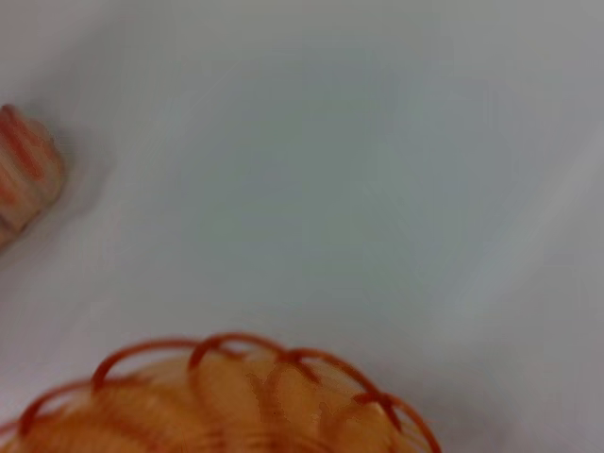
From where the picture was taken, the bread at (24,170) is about 27.8 cm away.
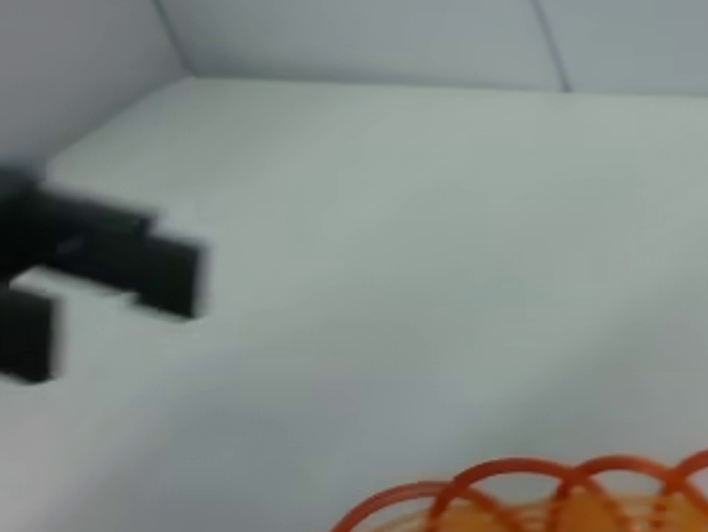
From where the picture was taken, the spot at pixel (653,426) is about 43.4 cm away.
